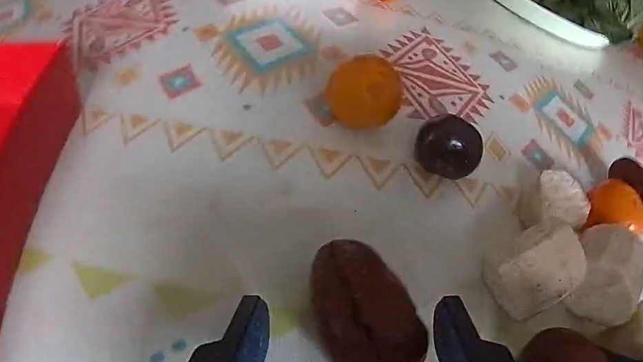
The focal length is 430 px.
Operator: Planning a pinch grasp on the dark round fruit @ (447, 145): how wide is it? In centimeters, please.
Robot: 2.9 centimetres
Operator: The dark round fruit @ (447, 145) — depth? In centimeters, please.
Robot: 16.8 centimetres
